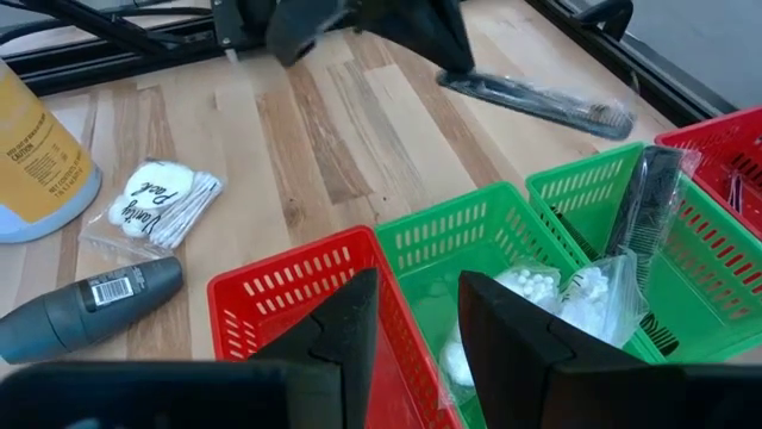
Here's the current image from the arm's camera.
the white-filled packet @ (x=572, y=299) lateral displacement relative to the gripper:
Right: 8.8 centimetres.
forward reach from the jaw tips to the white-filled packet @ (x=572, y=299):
7.7 centimetres.
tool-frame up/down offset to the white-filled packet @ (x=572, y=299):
Down: 5.6 centimetres.
